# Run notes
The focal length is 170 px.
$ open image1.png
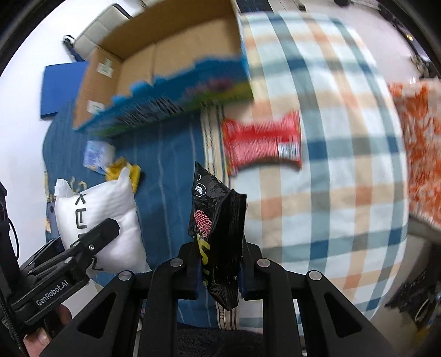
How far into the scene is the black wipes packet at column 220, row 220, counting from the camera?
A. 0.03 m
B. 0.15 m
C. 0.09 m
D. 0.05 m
C. 0.09 m
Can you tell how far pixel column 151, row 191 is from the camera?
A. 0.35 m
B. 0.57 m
A. 0.35 m
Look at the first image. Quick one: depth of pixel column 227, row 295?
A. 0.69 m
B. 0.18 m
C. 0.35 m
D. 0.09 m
D. 0.09 m
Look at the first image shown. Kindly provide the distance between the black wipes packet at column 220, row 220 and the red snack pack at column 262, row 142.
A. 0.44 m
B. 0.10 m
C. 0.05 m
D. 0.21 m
D. 0.21 m
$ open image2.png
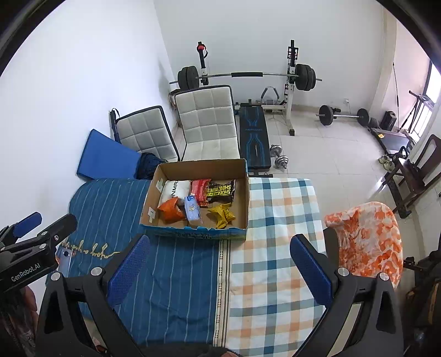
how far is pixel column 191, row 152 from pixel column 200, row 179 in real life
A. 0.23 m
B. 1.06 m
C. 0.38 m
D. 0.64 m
D. 0.64 m
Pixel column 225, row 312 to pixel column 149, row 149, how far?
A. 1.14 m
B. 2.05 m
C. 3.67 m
A. 1.14 m
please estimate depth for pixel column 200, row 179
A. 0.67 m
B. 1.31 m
A. 0.67 m
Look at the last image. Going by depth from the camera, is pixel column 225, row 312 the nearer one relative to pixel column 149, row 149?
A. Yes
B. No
A. Yes
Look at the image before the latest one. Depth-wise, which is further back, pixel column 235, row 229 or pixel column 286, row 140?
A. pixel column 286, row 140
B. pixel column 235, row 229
A. pixel column 286, row 140
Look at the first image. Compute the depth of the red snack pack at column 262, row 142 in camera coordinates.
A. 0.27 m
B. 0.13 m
A. 0.27 m
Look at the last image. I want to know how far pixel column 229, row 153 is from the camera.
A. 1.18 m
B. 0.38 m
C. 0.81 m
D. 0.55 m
A. 1.18 m
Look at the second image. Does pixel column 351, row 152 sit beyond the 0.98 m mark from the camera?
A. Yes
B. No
A. Yes
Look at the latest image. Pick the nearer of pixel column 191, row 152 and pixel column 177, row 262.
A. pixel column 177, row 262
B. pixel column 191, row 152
A. pixel column 177, row 262
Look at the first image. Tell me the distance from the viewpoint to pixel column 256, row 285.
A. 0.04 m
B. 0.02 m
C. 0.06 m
C. 0.06 m
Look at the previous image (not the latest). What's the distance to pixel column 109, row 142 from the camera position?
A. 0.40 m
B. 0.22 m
A. 0.40 m
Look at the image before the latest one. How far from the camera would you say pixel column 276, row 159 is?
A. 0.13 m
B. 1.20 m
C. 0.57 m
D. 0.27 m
D. 0.27 m
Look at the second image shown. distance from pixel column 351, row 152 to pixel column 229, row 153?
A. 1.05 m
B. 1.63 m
B. 1.63 m
